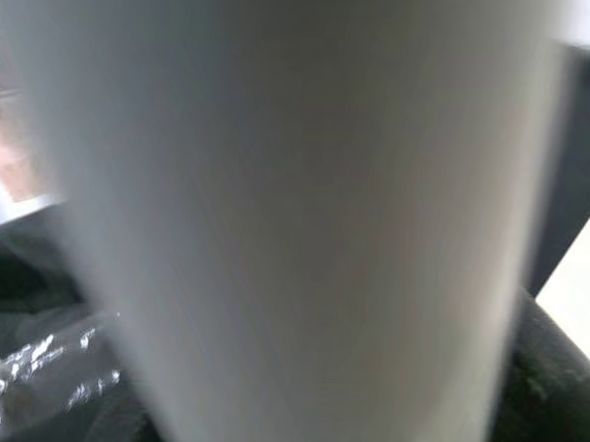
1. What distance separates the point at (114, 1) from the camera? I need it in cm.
Depth: 4 centimeters.
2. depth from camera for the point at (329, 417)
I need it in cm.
Its depth is about 6 centimeters.
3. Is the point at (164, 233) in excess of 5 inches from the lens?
No.
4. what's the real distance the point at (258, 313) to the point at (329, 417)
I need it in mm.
approx 22 millimeters
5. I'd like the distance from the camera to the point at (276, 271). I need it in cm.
5 centimeters, roughly.
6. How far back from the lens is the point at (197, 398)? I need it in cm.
About 7 centimeters.
